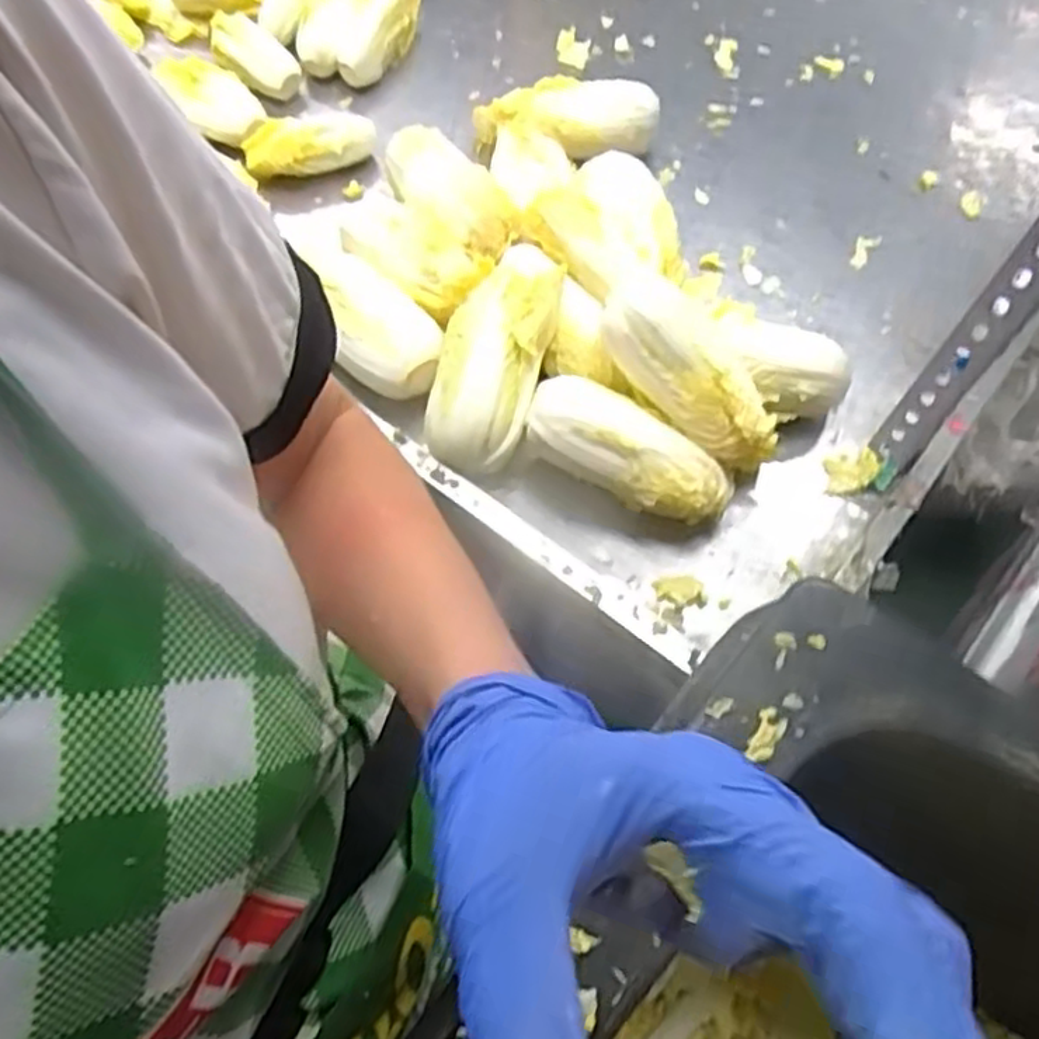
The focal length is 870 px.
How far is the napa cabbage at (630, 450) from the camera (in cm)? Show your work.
Endpoints: (533, 400), (725, 507)
Physical size ≈ 16.5 cm
Size in the image = sqrt((725 - 533)^2 + (507 - 400)^2) = 220 px
Depth = focal length * physical size / size in the image = 870 * 16.5 / 220 = 65.2 cm
